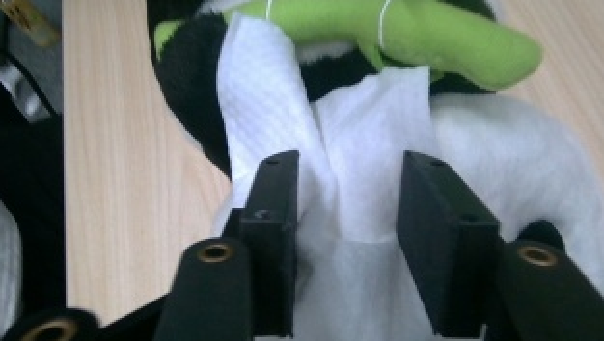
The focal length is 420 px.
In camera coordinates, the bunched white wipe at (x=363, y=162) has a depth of 9.7 centimeters.
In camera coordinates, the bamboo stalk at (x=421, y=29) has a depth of 11.5 centimeters.
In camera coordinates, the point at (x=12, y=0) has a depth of 99.1 centimeters.
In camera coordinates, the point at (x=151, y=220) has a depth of 22.2 centimeters.
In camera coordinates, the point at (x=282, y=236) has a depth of 7.0 centimeters.
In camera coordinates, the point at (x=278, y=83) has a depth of 11.1 centimeters.
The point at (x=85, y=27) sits 27.6 centimeters from the camera.
